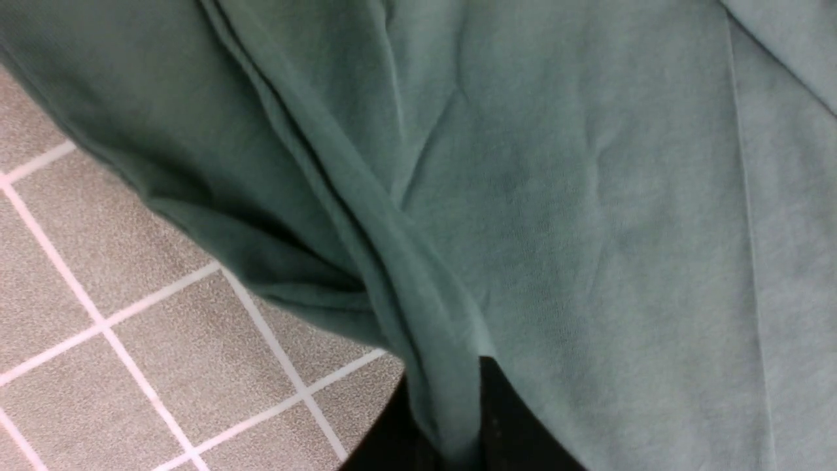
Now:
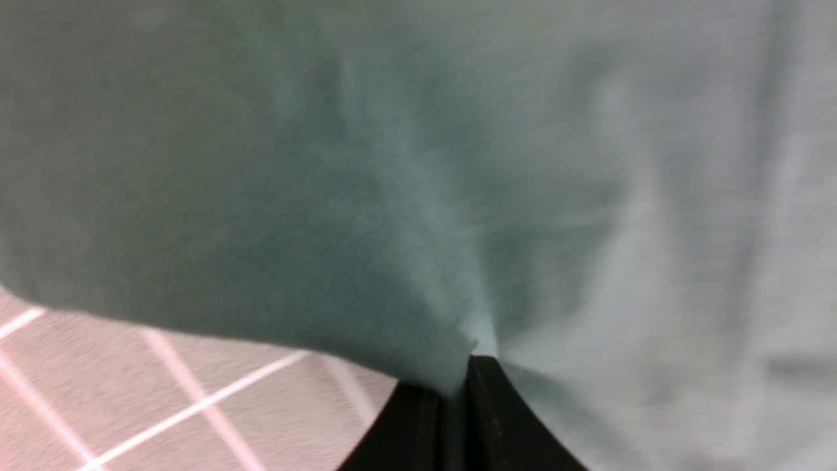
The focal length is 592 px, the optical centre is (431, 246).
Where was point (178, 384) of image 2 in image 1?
out of view
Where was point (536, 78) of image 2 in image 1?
[564, 296]
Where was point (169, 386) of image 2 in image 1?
out of view
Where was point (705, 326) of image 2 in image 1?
out of view
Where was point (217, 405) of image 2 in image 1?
out of view
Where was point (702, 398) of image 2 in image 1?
out of view
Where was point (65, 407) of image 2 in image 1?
out of view
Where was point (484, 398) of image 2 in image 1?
on the gripper
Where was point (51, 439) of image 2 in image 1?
out of view
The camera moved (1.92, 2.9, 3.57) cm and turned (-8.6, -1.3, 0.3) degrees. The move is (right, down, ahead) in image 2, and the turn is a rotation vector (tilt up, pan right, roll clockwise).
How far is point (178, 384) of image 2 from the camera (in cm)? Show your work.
Match in image 1: out of view, so can't triangulate
Estimated depth: about 17.3 cm
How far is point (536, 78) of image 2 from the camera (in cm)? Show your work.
Match in image 1: (564, 296)
Lens distortion: small
Corrected for the turn = (564, 296) rotated by (8.6, 1.3, -0.3) degrees = (578, 206)
Shift in y = 206 - 78 = 128 px
Pixels from centre = 206 - 246 = -40 px
Depth = (focal length * move down - pixels from centre * move ahead) / shift = (592 * 2.9 - (-40) * 3.57) / 128 = (1716.8 - (-142.8)) / 128 = 1859.6 / 128 = 14.5 cm
